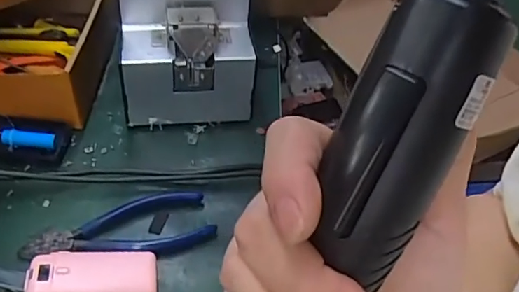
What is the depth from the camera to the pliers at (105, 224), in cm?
42.7
